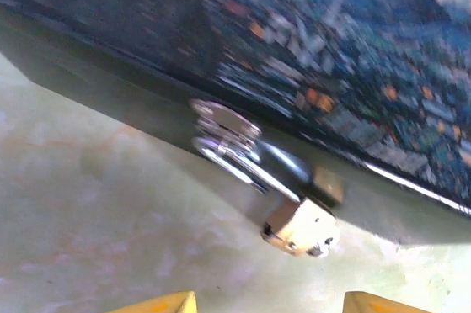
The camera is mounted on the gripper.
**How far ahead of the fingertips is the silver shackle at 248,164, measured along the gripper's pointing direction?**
Approx. 1.9 inches.

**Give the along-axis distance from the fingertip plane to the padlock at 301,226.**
Approx. 2.4 inches.

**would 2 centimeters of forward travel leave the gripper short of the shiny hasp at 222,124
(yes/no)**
Yes.

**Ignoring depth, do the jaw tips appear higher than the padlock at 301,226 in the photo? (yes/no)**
No.

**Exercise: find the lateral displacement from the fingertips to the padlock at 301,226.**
Right by 0.6 inches.

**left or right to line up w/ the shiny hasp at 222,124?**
Left.

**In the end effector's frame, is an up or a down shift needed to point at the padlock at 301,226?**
Down.

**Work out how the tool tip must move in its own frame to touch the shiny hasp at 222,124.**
Left by 0.6 inches; up by 1.4 inches; forward by 1.5 inches.

